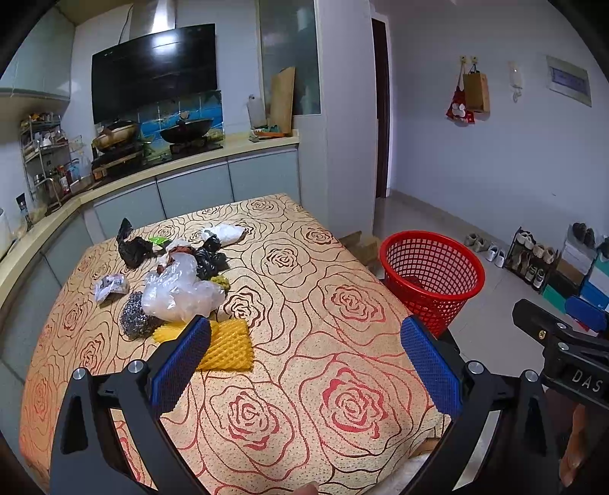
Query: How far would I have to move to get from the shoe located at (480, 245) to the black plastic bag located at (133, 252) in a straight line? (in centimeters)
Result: 202.1 cm
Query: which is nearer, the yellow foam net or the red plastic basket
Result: the yellow foam net
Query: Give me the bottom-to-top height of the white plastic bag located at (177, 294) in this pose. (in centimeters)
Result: 8.9 cm
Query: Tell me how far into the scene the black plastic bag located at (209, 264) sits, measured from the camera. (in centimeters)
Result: 34.6 cm
